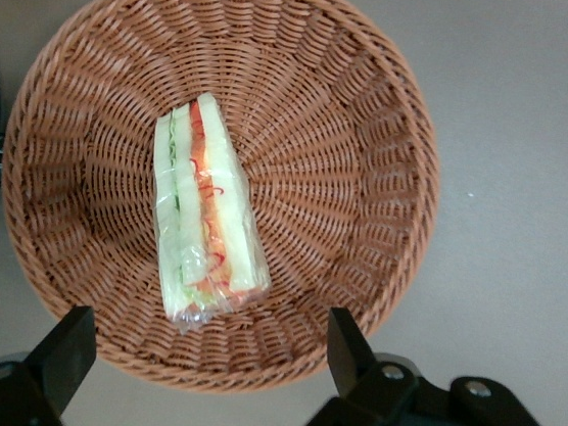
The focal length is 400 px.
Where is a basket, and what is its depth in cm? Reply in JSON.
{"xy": [364, 141], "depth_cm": 30.0}
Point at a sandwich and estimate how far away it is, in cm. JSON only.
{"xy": [204, 211], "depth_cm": 22.2}
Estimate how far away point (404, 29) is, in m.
0.31
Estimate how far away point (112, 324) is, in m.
0.29
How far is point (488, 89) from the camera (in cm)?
31.3
